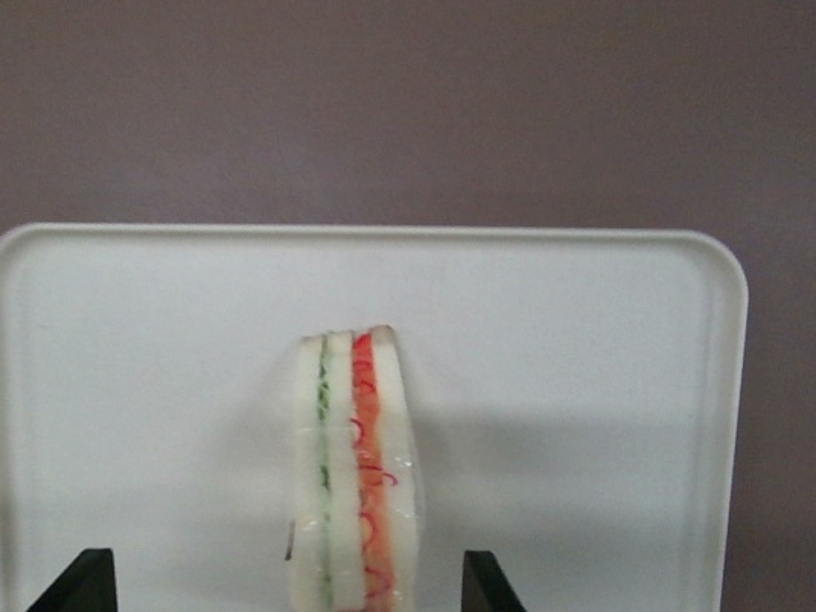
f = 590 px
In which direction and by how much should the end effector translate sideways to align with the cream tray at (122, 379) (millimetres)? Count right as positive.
-98
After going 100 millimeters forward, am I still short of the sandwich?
No.
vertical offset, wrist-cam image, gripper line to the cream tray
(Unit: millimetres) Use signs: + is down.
-24
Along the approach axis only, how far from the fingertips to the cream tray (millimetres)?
146
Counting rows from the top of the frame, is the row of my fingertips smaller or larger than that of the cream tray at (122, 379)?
Larger.
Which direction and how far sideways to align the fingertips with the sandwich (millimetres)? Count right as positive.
+20
